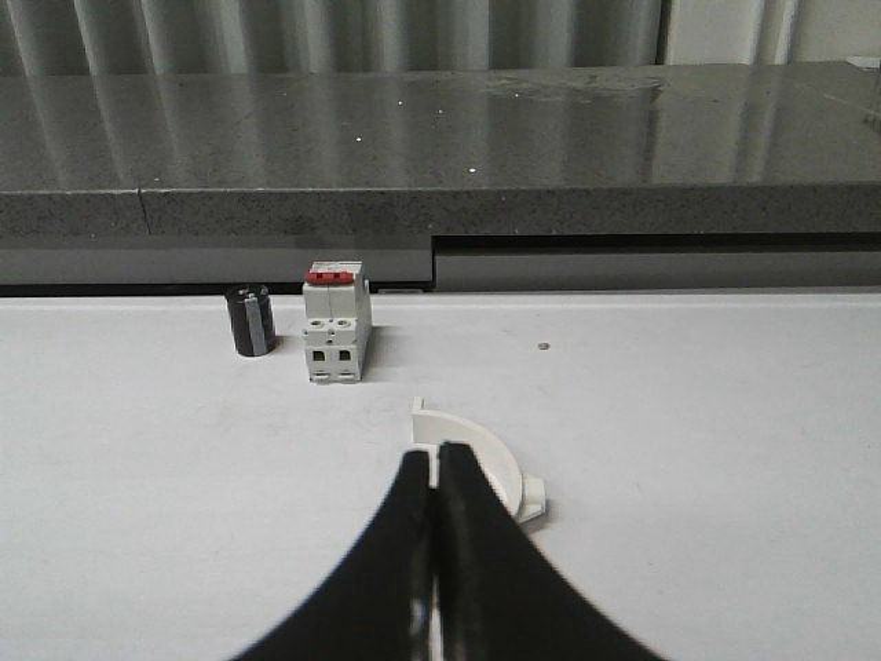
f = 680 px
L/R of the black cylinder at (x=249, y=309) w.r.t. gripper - Left.
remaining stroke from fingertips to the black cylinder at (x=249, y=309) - 13.8in.
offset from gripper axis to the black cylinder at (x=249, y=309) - Left by 5.4in, down by 3.7in.
